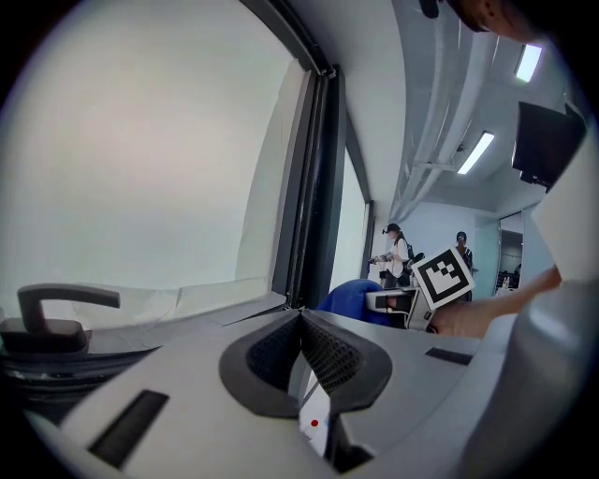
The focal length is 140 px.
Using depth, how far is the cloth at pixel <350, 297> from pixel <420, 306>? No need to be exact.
Somewhere around 105 millimeters.

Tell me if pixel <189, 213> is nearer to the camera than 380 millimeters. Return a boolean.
True

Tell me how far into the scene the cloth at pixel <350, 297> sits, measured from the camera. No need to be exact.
215 millimeters, roughly.

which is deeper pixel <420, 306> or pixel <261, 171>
I think pixel <261, 171>.

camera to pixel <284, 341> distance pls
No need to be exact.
I'd estimate 80 millimeters.

